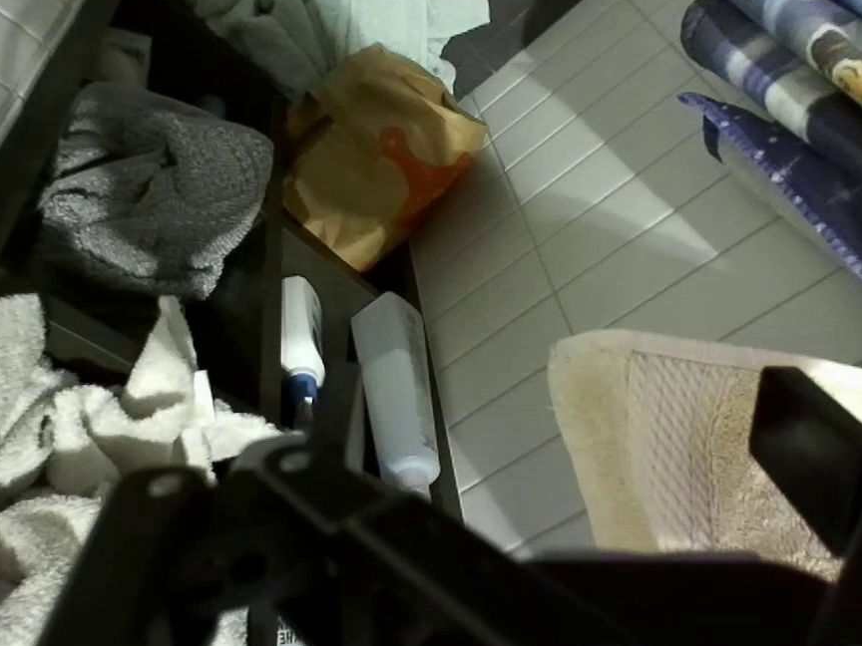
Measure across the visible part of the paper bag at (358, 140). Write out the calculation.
Physical size ≈ 18.6 cm
Edges: (309, 93), (428, 207)
Size in pixels = √((428 − 309)² + (207 − 93)²) = 165 px
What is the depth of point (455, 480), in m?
0.659
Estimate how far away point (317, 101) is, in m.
0.799
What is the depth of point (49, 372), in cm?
39.0
